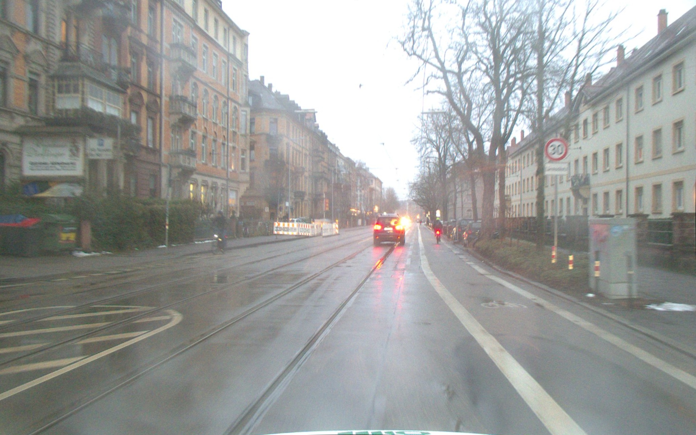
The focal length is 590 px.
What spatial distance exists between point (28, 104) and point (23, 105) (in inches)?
12.4

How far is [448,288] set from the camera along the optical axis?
13083 mm

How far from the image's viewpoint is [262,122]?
261ft

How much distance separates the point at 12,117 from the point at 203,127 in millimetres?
24023

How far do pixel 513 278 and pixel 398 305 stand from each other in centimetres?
608

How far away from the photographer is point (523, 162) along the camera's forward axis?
15411 mm

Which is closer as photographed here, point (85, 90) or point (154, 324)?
point (154, 324)

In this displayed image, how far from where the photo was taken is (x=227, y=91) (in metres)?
56.4

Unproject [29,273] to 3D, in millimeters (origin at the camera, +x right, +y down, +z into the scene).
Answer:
(-8455, 1486, 15258)

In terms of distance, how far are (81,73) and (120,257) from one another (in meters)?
12.2

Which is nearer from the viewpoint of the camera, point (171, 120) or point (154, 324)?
point (154, 324)

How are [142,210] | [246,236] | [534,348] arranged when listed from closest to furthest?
[534,348] < [142,210] < [246,236]

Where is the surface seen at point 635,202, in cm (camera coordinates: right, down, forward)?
(1775, -68, 3688)

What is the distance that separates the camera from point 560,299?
11.4m

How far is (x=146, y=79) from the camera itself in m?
39.9

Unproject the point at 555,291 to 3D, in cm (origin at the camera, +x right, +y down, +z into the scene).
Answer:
(440, 161, 1277)

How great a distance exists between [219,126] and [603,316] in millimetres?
48481

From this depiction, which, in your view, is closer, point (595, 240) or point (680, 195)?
point (595, 240)

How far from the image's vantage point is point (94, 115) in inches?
1133

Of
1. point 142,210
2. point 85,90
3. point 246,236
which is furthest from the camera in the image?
point 246,236

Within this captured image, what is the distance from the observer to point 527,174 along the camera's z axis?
50.3 ft

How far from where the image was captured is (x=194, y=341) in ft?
24.0

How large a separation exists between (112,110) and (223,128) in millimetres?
23544
